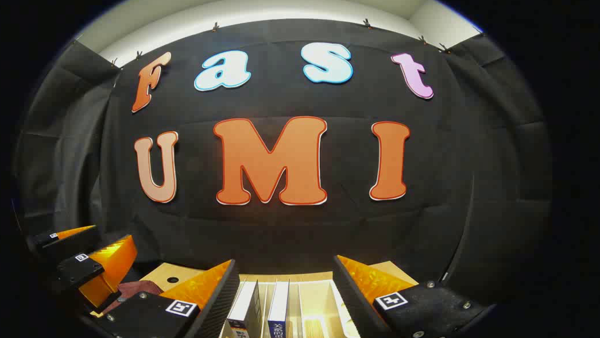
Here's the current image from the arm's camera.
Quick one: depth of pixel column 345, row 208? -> 56.6 centimeters.
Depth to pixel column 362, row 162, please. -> 55.0 centimeters.
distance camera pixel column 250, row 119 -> 53.0 centimeters.
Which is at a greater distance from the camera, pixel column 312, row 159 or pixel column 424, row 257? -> Pixel column 424, row 257.
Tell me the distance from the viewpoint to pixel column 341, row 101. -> 54.2 centimeters.
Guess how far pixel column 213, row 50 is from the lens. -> 53.3 centimeters.
